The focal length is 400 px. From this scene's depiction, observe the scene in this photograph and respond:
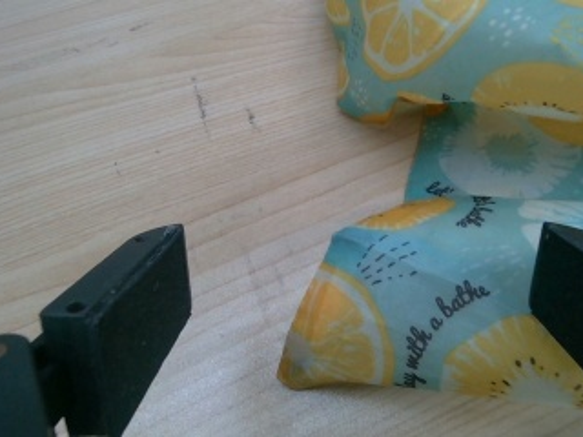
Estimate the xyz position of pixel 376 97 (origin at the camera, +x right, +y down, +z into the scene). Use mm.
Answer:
(35, -49, 159)

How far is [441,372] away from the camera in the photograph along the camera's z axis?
0.349 ft

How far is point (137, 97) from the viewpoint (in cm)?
20.1

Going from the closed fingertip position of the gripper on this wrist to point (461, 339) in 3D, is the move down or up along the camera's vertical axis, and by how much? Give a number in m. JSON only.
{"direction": "down", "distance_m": 0.025}

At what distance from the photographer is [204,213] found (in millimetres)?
164

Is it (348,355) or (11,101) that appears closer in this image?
(348,355)

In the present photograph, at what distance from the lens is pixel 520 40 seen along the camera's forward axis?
112mm

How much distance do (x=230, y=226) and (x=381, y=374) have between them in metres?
0.081

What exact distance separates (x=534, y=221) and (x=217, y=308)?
0.108 meters

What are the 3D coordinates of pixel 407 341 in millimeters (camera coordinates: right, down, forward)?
(32, 34, 107)

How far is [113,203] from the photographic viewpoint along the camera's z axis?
17.2 cm

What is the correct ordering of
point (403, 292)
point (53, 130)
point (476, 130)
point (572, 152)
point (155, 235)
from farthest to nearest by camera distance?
point (53, 130), point (476, 130), point (572, 152), point (403, 292), point (155, 235)

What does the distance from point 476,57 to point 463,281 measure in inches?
2.81

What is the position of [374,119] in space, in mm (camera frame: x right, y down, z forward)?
(37, -44, 172)

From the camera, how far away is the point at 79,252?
16.3 centimetres

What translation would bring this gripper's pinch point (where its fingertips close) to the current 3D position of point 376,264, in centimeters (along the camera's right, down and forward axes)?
(0.8, 0.6, 0.1)

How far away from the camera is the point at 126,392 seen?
7.1cm

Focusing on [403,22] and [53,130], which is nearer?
[403,22]

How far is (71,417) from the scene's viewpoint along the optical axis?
0.065 meters

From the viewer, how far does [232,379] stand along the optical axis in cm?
13.2

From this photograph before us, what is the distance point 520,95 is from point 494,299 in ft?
0.213

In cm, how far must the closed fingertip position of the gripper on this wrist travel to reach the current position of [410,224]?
2.0

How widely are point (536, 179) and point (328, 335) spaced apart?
0.093m

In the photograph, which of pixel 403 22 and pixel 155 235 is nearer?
pixel 155 235

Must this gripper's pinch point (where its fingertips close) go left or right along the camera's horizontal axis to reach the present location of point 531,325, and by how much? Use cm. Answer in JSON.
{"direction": "right", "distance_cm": 4.3}

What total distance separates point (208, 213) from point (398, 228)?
8.1 centimetres

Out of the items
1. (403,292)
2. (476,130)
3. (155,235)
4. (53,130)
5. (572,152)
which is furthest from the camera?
(53,130)
